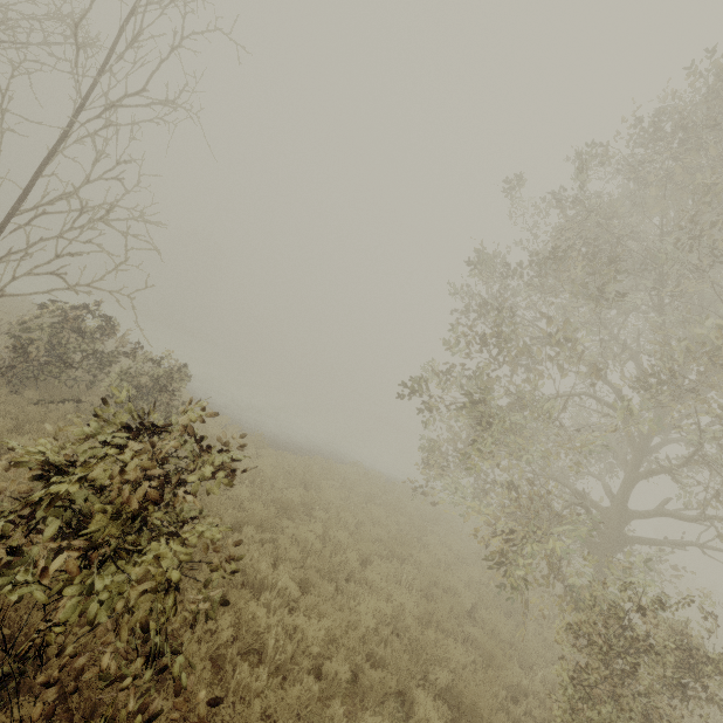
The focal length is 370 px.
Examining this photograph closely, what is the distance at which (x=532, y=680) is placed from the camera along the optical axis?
24.3ft

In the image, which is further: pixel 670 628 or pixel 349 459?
pixel 349 459

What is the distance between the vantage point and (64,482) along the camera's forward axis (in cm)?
284

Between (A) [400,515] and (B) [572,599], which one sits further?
(A) [400,515]

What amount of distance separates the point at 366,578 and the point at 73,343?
29.2ft

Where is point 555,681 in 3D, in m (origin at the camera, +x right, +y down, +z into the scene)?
(3.73, 6.19, 7.32)

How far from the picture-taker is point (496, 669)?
7.13m

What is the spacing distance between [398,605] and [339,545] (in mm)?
2003

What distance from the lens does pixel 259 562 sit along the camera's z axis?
6493 millimetres

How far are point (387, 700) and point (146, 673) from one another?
132 inches

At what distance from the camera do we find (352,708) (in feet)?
16.3

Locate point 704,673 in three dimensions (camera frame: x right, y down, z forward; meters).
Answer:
(4.45, 4.05, 4.92)

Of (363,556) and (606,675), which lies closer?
(606,675)

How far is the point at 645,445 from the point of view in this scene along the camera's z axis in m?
9.98

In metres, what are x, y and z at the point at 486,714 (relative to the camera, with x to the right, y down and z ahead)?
(1.65, 4.69, 5.04)

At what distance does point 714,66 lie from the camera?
7.09 meters

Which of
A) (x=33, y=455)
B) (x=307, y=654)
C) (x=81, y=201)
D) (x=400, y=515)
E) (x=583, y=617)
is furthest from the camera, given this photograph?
(x=400, y=515)

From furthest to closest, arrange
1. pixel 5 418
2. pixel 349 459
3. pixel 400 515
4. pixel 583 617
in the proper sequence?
pixel 349 459 > pixel 400 515 > pixel 5 418 > pixel 583 617

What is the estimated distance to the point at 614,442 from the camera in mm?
11231

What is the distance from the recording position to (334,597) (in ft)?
22.8

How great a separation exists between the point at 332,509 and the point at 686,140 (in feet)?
38.4

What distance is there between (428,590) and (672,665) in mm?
4791
